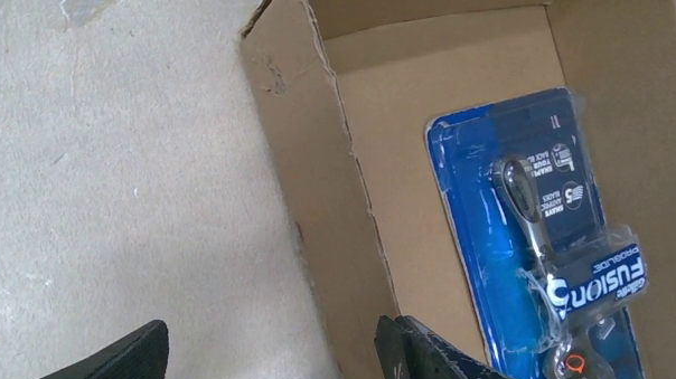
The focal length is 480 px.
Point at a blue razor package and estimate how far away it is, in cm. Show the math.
Pixel: (556, 268)
Endpoints: (471, 290), (637, 242)
Apparent size = sqrt((637 - 471)^2 + (290 - 242)^2) = 173 px
Physical size ≈ 8.9 cm
Depth = focal length * physical size / apparent size = 480 * 8.9 / 173 = 24.7 cm
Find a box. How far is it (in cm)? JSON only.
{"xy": [655, 40], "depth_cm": 22.0}
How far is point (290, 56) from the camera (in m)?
0.16
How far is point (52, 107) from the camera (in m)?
0.17
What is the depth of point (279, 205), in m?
0.20
